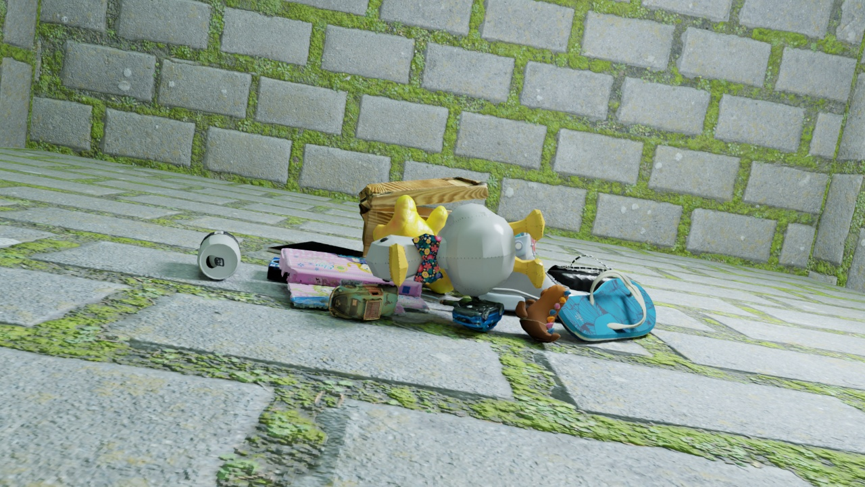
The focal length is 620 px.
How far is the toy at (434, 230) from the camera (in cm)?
94.8
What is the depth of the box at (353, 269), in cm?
97.7
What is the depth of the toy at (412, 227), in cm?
110.5
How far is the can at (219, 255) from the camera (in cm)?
99.8
